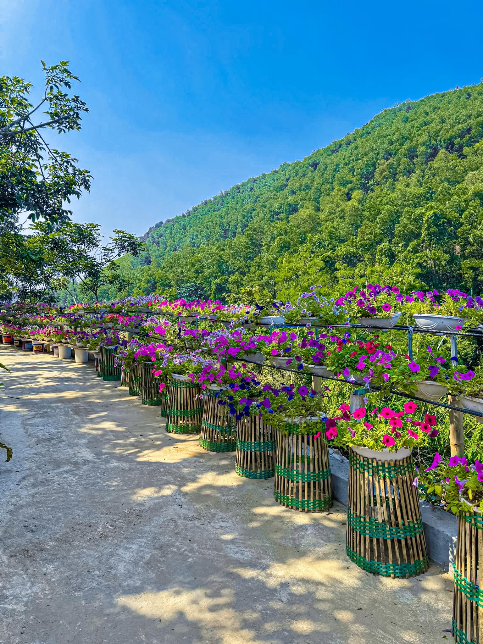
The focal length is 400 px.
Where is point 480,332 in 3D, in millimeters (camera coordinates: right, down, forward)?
(1373, 61, 2307)

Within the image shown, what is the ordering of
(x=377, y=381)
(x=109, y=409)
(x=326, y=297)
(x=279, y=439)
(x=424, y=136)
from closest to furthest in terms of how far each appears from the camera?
(x=377, y=381)
(x=279, y=439)
(x=326, y=297)
(x=109, y=409)
(x=424, y=136)

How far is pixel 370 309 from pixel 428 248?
138 feet

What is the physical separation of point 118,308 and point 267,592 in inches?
300

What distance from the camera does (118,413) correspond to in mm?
5723

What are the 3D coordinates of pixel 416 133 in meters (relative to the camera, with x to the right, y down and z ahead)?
(26.88, -29.01, 61.56)

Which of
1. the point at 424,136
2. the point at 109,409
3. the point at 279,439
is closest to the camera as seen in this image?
the point at 279,439

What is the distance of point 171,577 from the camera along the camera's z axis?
2215 mm

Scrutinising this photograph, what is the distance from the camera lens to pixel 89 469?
3.75 meters

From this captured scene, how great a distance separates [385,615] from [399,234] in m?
45.5

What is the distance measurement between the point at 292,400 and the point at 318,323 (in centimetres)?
84

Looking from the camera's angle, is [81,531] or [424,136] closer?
[81,531]

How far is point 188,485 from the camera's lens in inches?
132

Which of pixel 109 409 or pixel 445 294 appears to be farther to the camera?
pixel 109 409

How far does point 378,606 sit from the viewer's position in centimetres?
197

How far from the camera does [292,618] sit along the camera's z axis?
190cm

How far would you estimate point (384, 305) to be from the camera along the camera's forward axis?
118 inches

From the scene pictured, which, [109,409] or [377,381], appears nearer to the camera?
[377,381]

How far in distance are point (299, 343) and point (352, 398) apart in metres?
0.79

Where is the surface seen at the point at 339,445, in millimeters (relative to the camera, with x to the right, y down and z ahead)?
(603, 764, 2475)

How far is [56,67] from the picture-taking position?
5.73 metres

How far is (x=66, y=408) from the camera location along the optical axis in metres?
6.07

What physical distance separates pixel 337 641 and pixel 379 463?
859 mm
